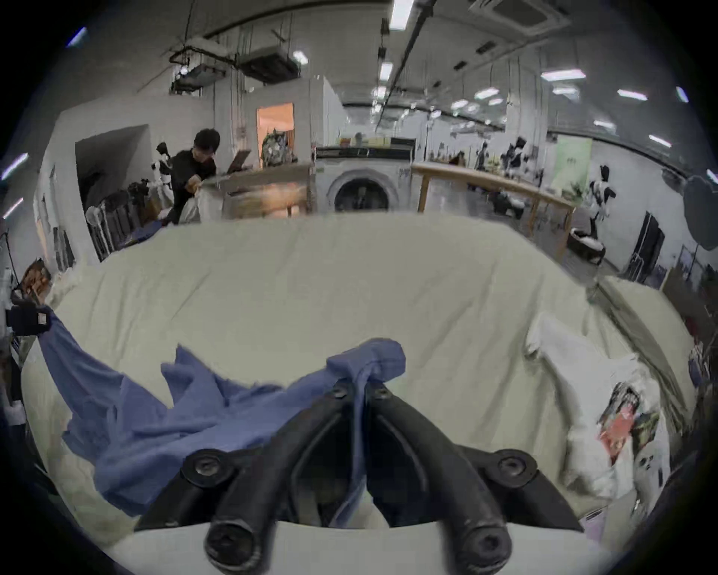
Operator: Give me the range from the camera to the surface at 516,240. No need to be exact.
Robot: 0.7 m
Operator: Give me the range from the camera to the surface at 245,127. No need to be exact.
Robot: 4.5 m
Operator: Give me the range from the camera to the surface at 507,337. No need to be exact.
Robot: 0.3 m
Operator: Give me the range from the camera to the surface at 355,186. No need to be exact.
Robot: 1.3 m
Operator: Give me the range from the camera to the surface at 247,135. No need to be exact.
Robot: 4.7 m
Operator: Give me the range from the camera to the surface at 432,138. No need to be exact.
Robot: 5.9 m
